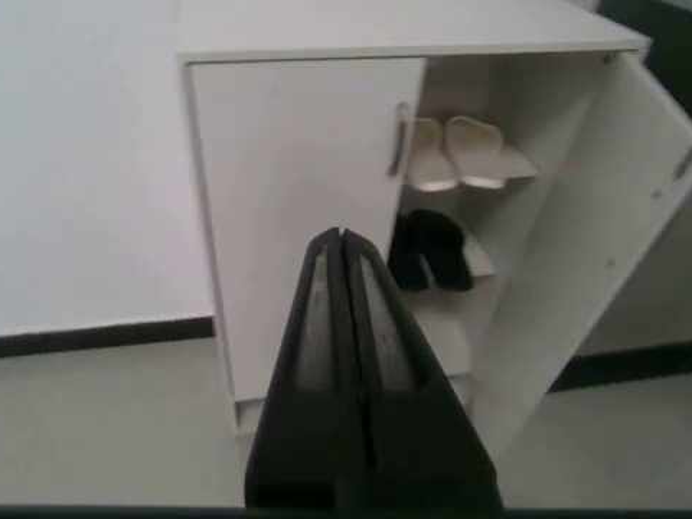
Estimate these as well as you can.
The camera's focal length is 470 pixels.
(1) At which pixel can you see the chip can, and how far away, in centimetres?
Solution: no chip can visible
(2) Estimate how far from the lens point (580, 133) is. No need to be exact.
Solution: roughly 73cm
(3) Where in the image do you see the black slippers, and how far from the camera (in centimetres)?
Solution: (431, 248), 98cm
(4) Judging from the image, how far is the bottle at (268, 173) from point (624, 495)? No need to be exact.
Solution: bottle not visible
(5) Can you see the shut door? Answer yes or no.
Solution: yes
